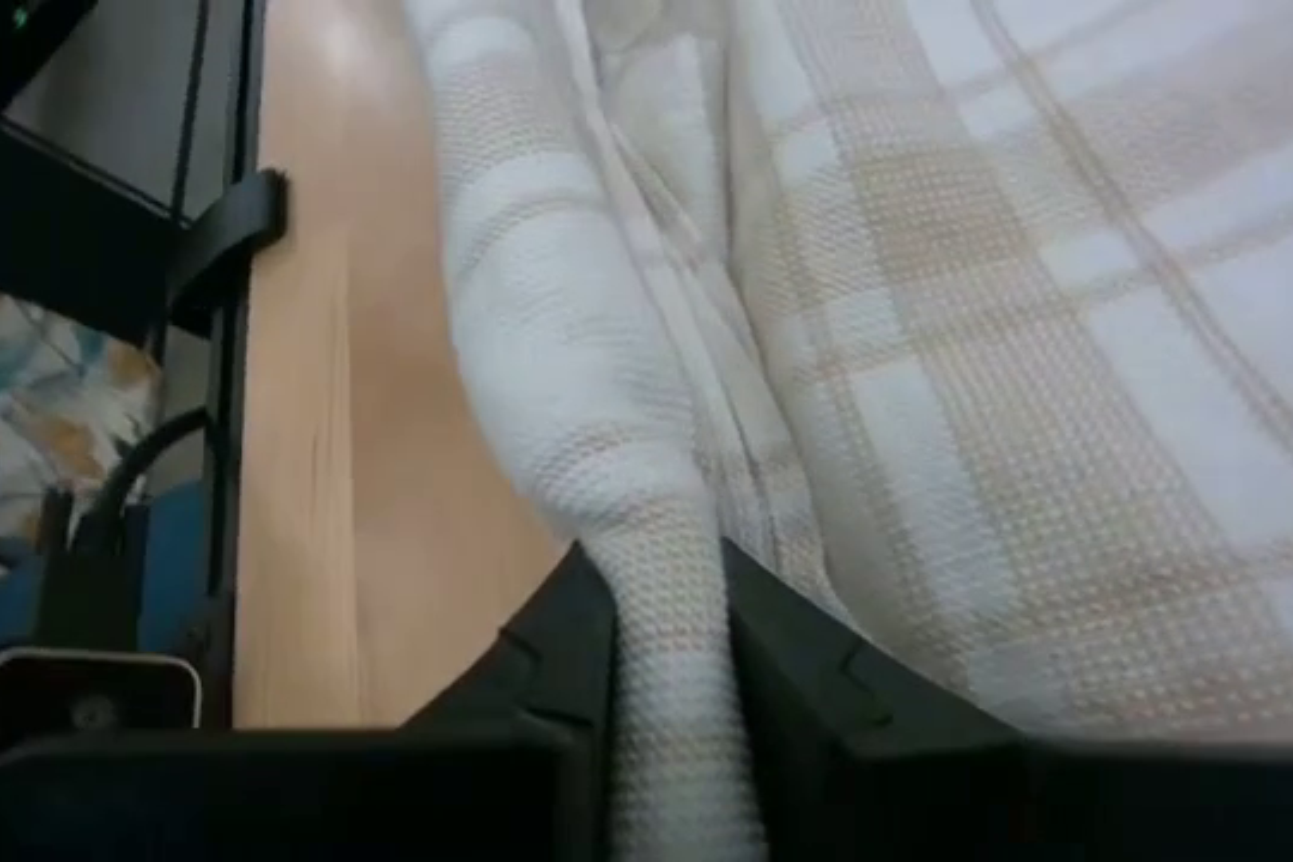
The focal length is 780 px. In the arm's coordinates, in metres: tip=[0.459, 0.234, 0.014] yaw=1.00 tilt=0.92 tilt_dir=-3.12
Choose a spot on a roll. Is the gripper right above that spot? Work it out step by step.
Roll: at (635, 516)
Spot straight below the gripper: (664, 566)
Offset right in the picture ≈ 0.008 m (measured in the arm's xy plane; from this camera angle, the point appears left of the landing spot)
Offset up in the picture ≈ 0.002 m
Picture right, in the arm's axes = (cos(yaw), sin(yaw)) = (cos(1.00), sin(1.00)) = (0.540, 0.841)
Picture up, in the arm's axes = (-sin(yaw), cos(yaw)) = (-0.841, 0.540)
Move = offset right × picture right + offset up × picture up = 0.008 × (0.540, 0.841) + 0.002 × (-0.841, 0.540) = (0.003, 0.008) m
Target = tip + move = (0.459, 0.234) + (0.003, 0.008) = (0.462, 0.242) m
Distance to move = √(0.003² + 0.008²) = 0.009 m
Lined up (within 0.02 m)? 0.009 < 0.02, so yes
